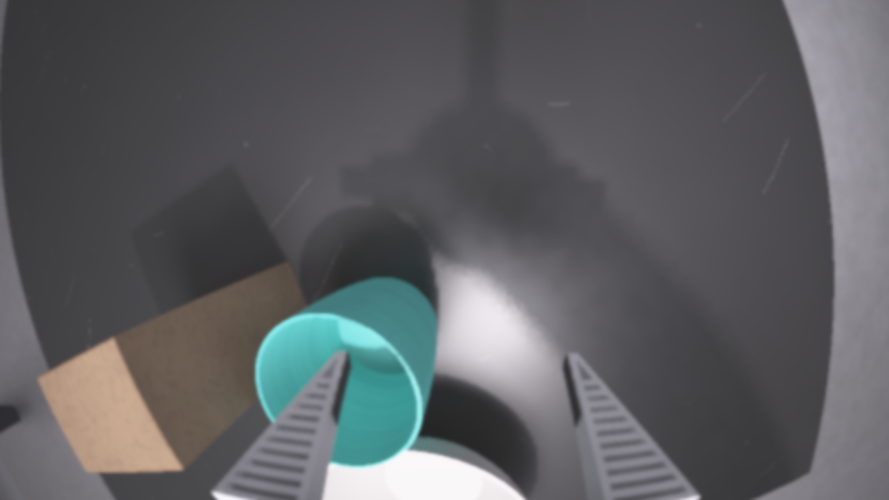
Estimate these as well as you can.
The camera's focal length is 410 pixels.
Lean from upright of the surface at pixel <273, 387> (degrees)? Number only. 1
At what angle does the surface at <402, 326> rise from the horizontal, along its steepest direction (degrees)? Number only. 88
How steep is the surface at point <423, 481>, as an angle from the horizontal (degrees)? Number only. 0
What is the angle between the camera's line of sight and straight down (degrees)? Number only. 12
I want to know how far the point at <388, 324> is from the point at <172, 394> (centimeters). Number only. 11
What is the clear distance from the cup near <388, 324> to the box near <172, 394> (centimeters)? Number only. 1
